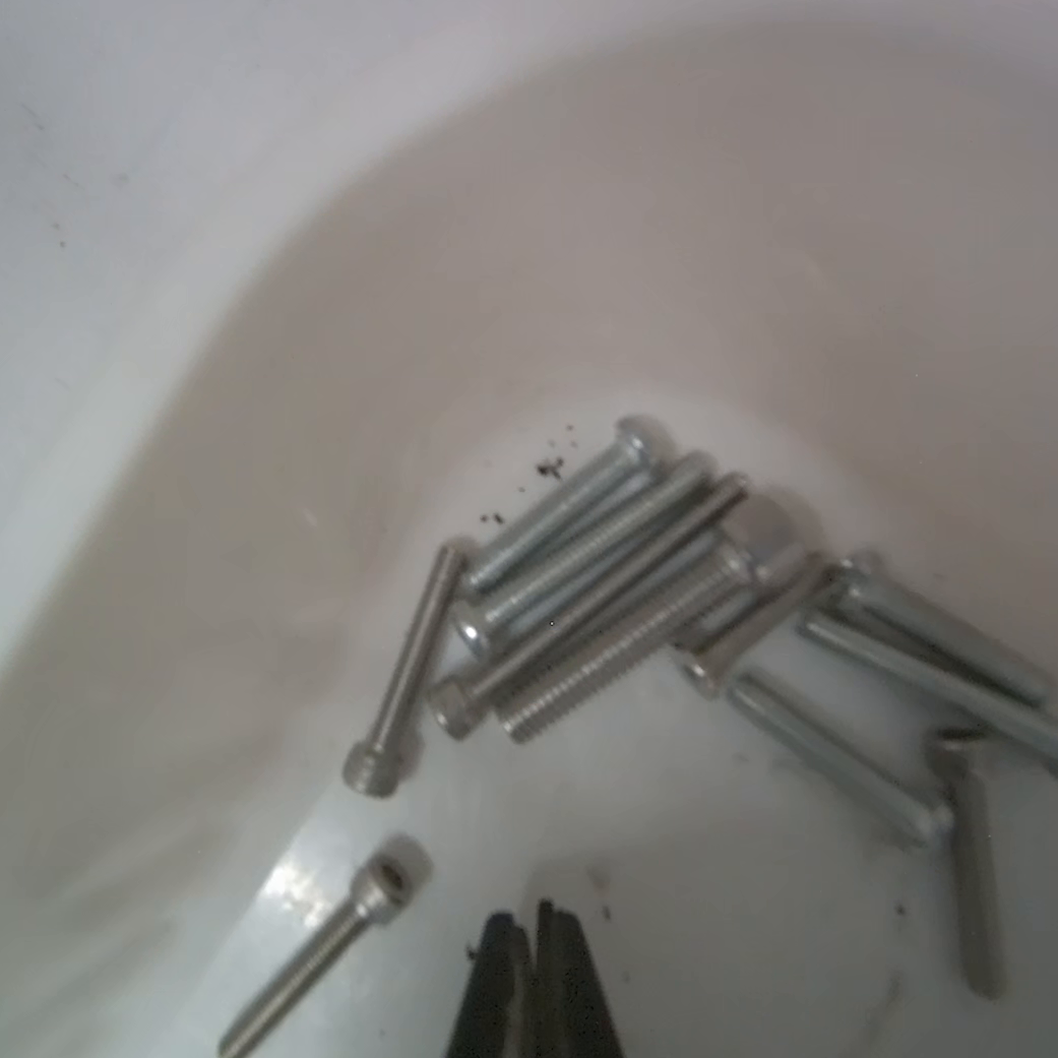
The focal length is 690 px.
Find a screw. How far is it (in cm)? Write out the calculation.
Position in the image: (380, 888)
Endpoints: (217, 1051), (403, 866)
Apparent size = √((403 − 217)² + (1051 − 866)²) = 262 px
Real size ≈ 3.7 cm
Depth = focal length × real size ÷ apparent size = 690 × 3.7 ÷ 262 = 9.7 cm
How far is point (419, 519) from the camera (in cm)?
10.6
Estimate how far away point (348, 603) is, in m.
0.105
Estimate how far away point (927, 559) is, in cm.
10.3
